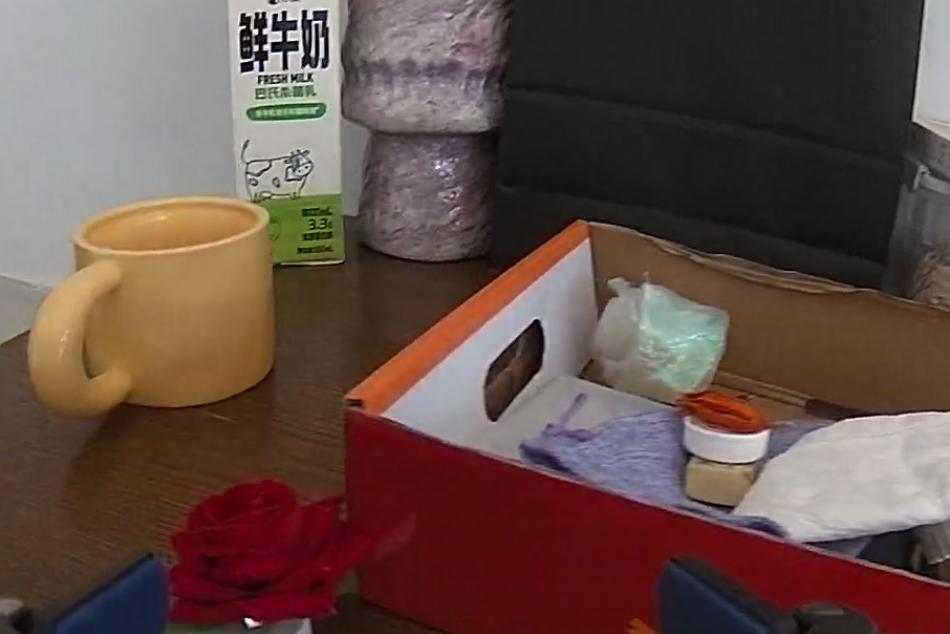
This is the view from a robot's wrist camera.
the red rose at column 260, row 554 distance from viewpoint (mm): 205
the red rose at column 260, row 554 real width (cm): 5.6
